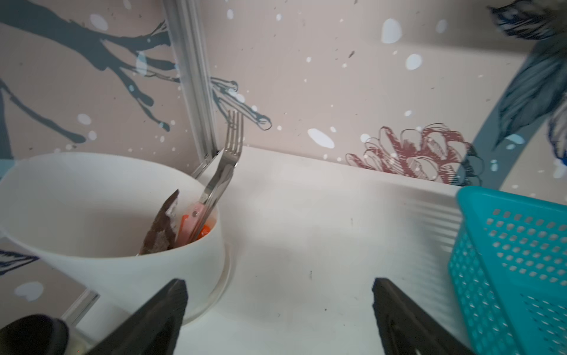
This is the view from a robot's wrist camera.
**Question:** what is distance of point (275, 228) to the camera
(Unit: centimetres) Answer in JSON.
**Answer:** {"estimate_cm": 31.1}

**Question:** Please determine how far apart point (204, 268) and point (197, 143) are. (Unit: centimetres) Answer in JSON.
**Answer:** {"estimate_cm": 33.9}

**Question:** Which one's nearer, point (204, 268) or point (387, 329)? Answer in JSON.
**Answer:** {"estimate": "point (387, 329)"}

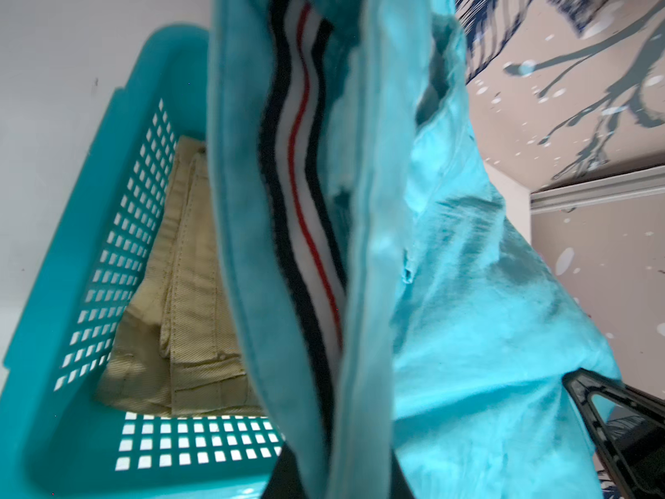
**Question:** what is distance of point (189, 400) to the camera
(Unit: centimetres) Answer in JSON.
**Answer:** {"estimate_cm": 20.7}

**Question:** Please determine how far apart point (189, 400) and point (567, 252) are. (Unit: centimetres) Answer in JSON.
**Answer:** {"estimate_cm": 82.6}

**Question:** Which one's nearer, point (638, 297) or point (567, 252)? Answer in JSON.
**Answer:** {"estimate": "point (638, 297)"}

